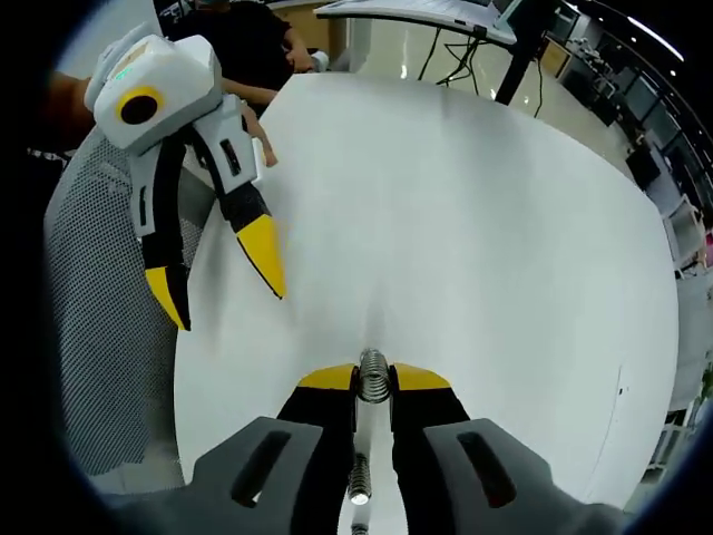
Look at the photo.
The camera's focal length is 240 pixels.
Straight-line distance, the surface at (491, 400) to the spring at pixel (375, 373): 13.7 cm.
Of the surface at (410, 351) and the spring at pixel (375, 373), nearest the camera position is the spring at pixel (375, 373).
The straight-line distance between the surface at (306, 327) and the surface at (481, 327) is 14.9 cm.
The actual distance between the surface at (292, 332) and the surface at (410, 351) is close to 9.6 cm.
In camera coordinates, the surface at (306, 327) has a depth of 18.1 cm.
